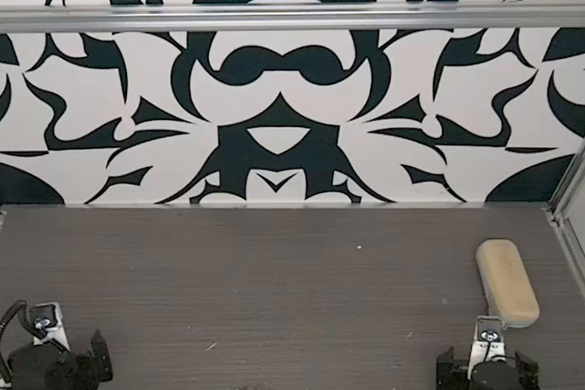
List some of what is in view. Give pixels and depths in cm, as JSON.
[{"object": "beige sponge block", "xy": [510, 295], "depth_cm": 105.9}]
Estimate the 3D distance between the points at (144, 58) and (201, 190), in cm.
30.6
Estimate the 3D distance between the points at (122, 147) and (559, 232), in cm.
90.2
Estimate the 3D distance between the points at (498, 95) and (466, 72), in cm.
8.6
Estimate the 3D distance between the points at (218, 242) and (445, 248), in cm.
44.9
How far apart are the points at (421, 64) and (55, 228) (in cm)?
76.3
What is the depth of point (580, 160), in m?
1.170
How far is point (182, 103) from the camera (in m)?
1.089
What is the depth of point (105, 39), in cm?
98.2
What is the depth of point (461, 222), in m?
1.261
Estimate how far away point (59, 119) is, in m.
1.112
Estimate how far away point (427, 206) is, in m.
1.259
